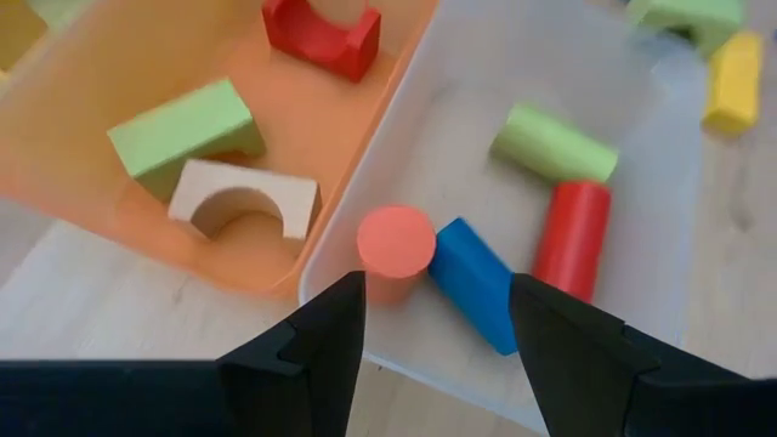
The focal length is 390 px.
### Would the red cylinder at [572, 238] have a bigger row number than the green cylinder at [553, 143] in an image array where row 0 is the top?
yes

### Going by the picture, should the tan arch at [240, 202] be shifted right or left to make it more off-centre?
left

### If a tool sweeps the green block at [183, 129] leftward in the camera image, does the green block at [183, 129] get closer to the red arch at [321, 32]?
no

### For the green block at [183, 129] to be deleted by the crop, which half of the frame should be trimmed off, left or right?
left

### If a printer prints this photo starting from its top edge, which of the tan arch at [240, 202] or the red arch at [321, 32] gets printed first?
the red arch

### If your eyes travel down the frame, which of the green block at [183, 129] or the blue block at [477, 282] is the final one they meet?
the blue block

